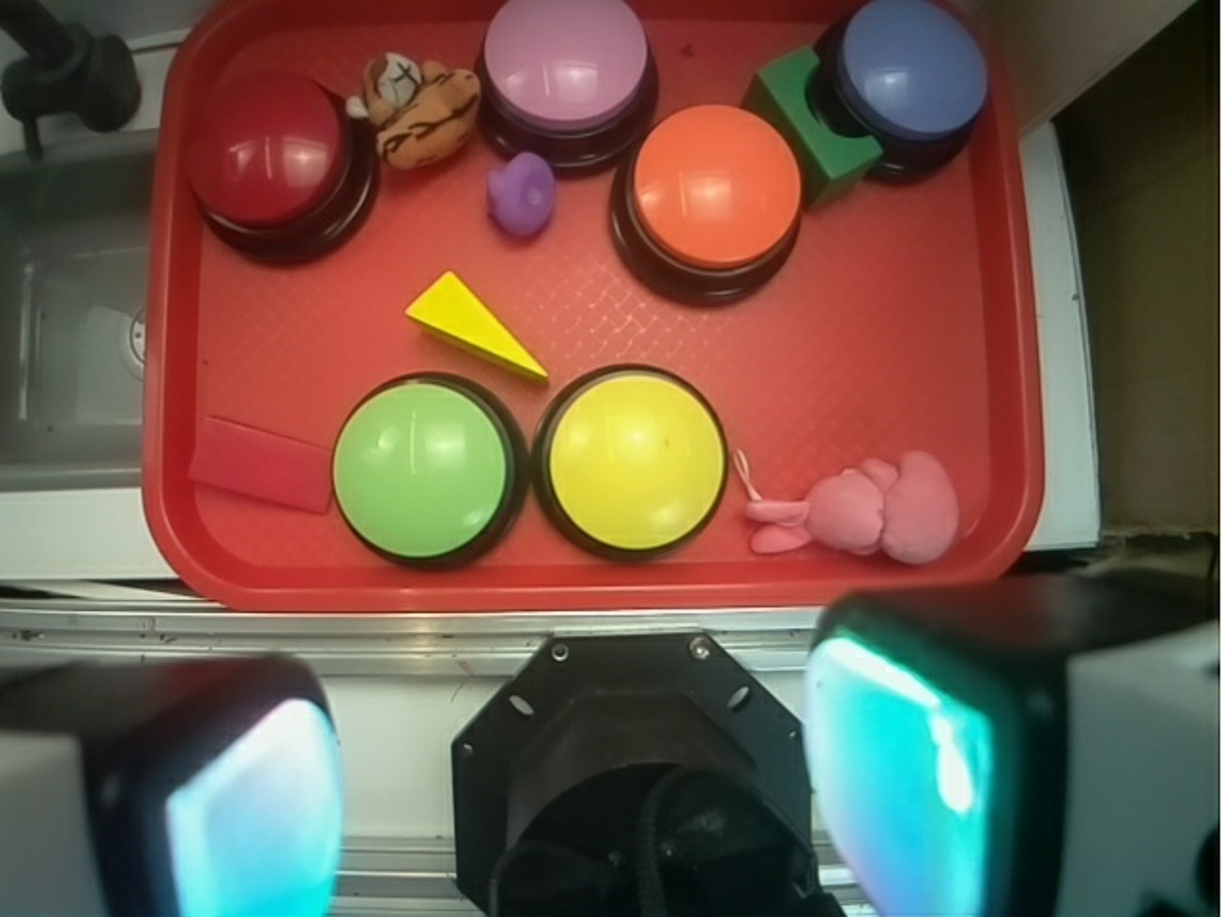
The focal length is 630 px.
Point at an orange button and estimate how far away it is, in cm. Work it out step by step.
Pixel: (715, 176)
Edges: (634, 187), (799, 187)
Span in pixels = 799 − 634 = 165 px
Physical span ≈ 7.0 cm
Distance from the camera = focal length × physical span / span in pixels = 630 × 7.0 / 165 = 26.7 cm
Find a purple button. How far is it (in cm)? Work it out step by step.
Pixel: (566, 58)
Edges: (487, 65), (644, 65)
Span in pixels = 644 − 487 = 157 px
Physical span ≈ 6.8 cm
Distance from the camera = focal length × physical span / span in pixels = 630 × 6.8 / 157 = 27.3 cm
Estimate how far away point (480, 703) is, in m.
0.284
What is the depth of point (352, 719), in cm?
28.1
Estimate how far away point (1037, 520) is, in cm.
29.0
